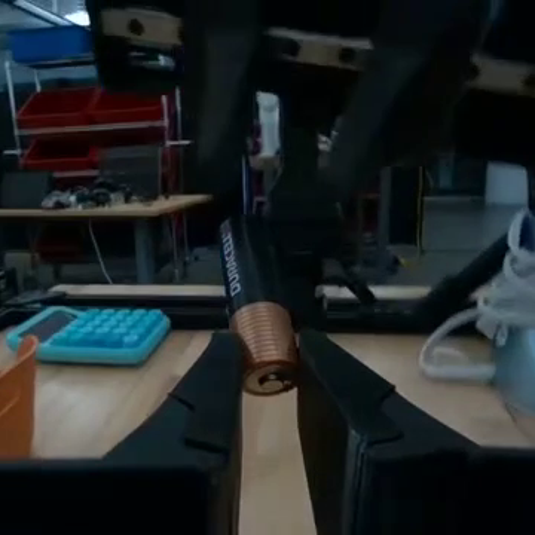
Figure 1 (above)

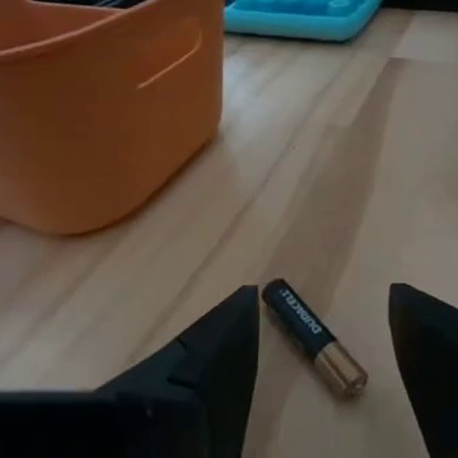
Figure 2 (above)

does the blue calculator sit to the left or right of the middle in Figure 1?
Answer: left
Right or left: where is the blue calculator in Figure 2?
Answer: right
